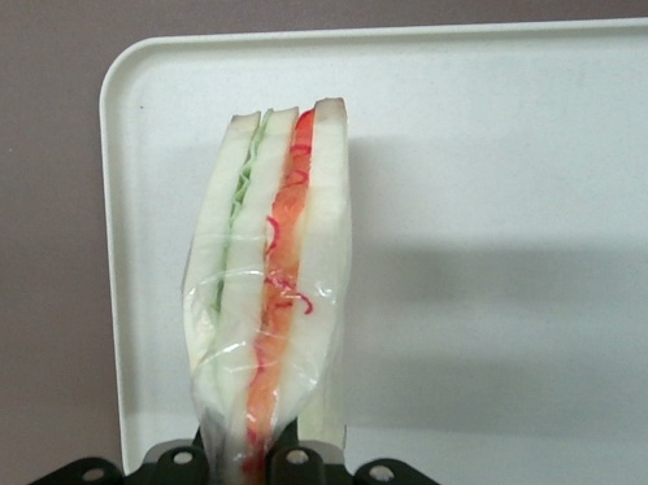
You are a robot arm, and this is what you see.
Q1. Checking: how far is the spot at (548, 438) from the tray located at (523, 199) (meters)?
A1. 0.125 meters

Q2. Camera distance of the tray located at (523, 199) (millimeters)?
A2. 248 millimeters

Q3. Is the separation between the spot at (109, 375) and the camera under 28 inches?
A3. Yes

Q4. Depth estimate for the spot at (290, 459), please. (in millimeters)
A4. 114 millimeters

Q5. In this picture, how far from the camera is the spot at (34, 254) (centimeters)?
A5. 28.4 centimeters

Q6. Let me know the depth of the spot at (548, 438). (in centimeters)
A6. 26.4 centimeters

